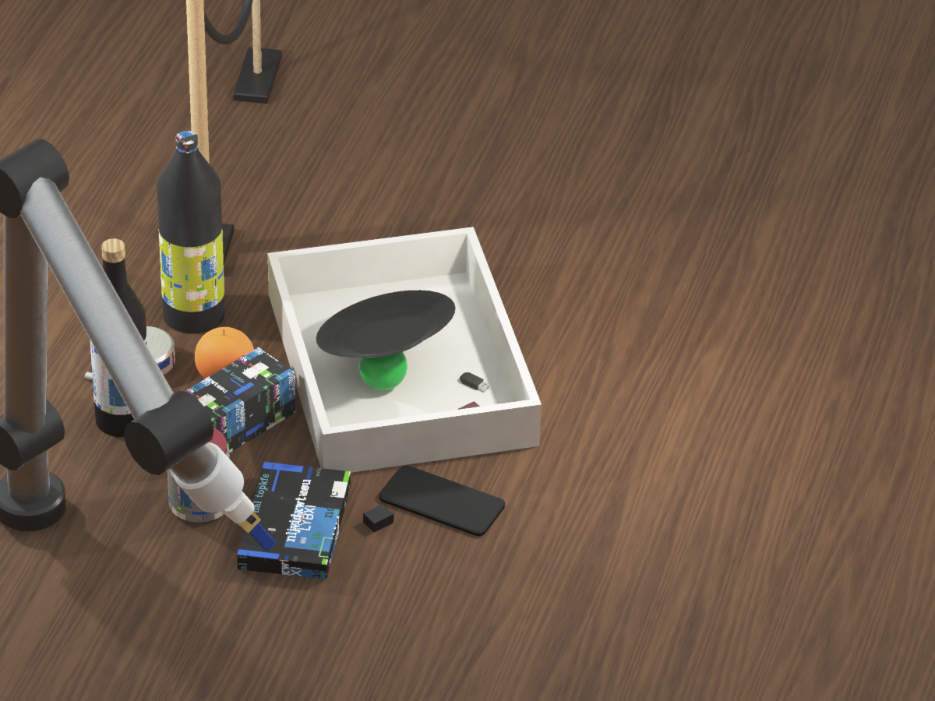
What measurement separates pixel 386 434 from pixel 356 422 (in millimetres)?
114

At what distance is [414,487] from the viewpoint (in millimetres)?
4604

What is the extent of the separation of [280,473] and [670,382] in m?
0.58

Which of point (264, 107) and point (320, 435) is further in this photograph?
point (264, 107)

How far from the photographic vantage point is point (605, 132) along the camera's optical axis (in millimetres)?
5248

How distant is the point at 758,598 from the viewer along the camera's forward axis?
4.46 m

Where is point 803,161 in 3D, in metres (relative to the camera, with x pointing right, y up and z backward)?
(0.508, 0.286, -5.201)

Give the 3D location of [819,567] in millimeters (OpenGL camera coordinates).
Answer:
(461, -285, -4511)

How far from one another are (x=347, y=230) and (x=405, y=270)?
0.15 m

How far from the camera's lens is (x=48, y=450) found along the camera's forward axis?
183.47 inches

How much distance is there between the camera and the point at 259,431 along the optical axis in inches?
184.56

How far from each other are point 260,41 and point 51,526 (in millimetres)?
1055

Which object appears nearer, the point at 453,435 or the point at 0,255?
the point at 453,435

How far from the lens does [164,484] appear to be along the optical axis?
4.61 meters

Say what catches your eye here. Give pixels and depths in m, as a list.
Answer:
- plate [386, 324]: 4.785 m
- bottle [191, 240]: 4.751 m

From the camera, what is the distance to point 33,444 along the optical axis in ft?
14.60

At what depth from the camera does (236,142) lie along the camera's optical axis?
17.092 feet
